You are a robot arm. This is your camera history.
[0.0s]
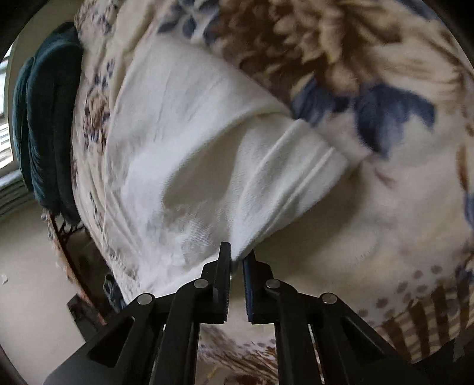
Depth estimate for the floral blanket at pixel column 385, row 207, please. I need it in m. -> 0.094m
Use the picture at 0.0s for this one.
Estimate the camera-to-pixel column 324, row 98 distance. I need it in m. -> 0.093m
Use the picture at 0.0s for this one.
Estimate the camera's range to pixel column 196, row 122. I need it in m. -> 0.102m
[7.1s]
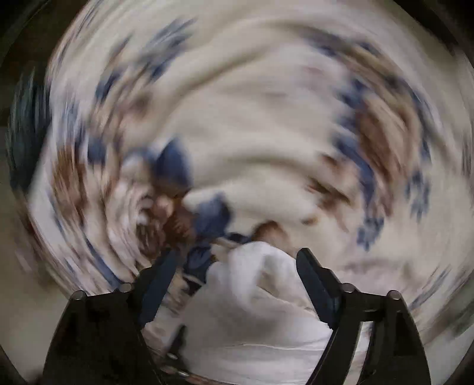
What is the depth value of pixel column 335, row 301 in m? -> 0.065m
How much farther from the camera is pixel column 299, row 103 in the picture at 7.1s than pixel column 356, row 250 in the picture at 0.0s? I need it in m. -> 0.041m
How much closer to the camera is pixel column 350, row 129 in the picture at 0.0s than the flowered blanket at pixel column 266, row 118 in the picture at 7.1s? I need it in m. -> 0.070m
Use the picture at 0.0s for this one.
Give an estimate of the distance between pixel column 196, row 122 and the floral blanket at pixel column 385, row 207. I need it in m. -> 0.139m
